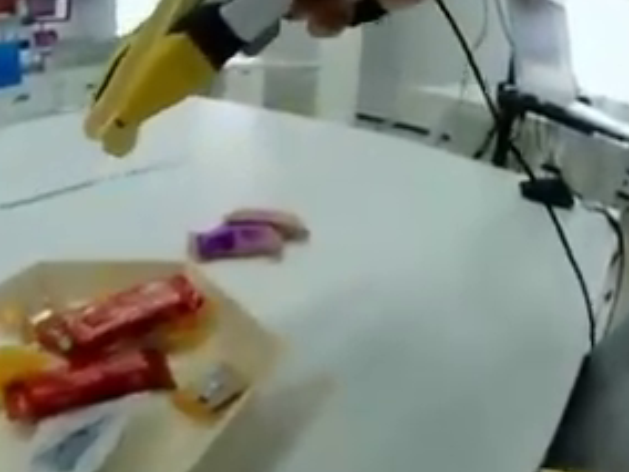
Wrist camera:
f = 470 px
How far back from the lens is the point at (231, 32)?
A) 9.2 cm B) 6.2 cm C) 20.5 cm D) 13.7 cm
C)

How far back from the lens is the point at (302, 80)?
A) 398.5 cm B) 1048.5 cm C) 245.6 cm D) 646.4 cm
A)

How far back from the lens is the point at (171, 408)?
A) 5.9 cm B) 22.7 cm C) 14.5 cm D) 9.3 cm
B)

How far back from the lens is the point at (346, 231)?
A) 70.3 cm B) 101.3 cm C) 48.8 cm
C)

